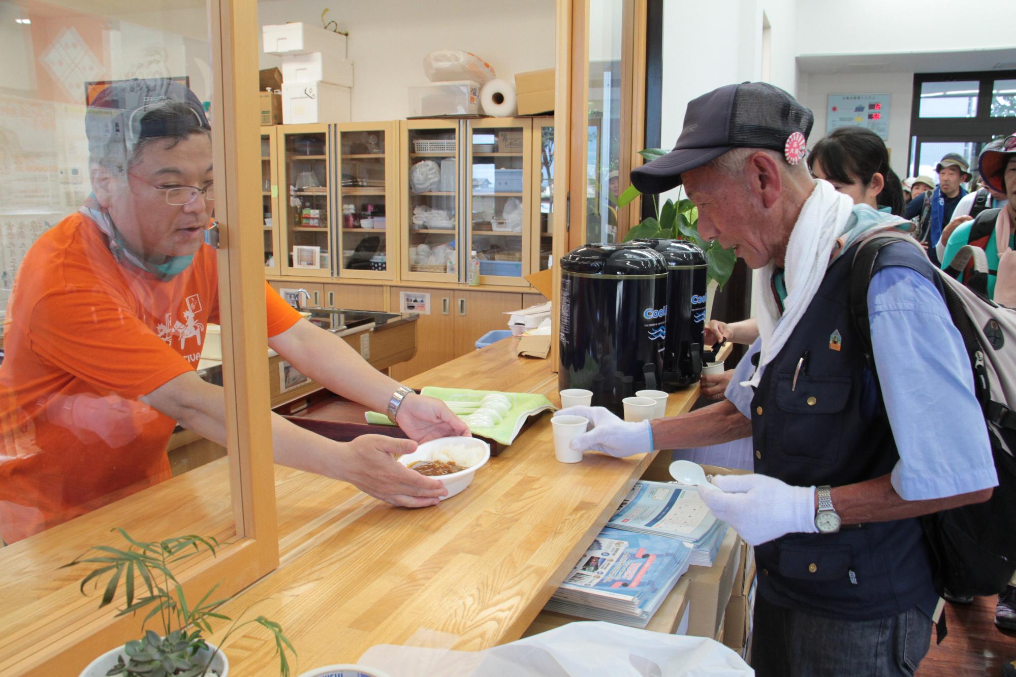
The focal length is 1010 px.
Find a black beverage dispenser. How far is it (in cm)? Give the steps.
Position in the image: (612, 320)
Edges: (608, 408), (616, 245)
Apparent span = sqrt((616 - 608)^2 + (408 - 245)^2) = 163 px
Actual span ≈ 32.1 cm
Depth = focal length * actual span / apparent span = 1010 * 32.1 / 163 = 198.9 cm
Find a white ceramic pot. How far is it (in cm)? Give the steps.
Position in the image: (114, 652)
Edges: (81, 671), (228, 661)
Apparent span = sqrt((228 - 81)^2 + (671 - 661)^2) = 147 px
Actual span ≈ 13.4 cm
Depth = focal length * actual span / apparent span = 1010 * 13.4 / 147 = 92.1 cm
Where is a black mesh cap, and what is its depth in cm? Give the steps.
Position in the image: (726, 131)
Edges: (631, 176), (793, 99)
Apparent span = sqrt((793 - 631)^2 + (176 - 99)^2) = 179 px
Actual span ≈ 26.6 cm
Depth = focal length * actual span / apparent span = 1010 * 26.6 / 179 = 150.1 cm
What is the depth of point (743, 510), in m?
1.45
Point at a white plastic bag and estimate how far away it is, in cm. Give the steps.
Position in the image: (568, 657)
Edges: (357, 661), (735, 654)
Apparent span = sqrt((735 - 357)^2 + (661 - 654)^2) = 378 px
Actual span ≈ 39.8 cm
Depth = focal length * actual span / apparent span = 1010 * 39.8 / 378 = 106.3 cm
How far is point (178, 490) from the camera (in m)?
1.20
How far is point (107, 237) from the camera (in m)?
1.08
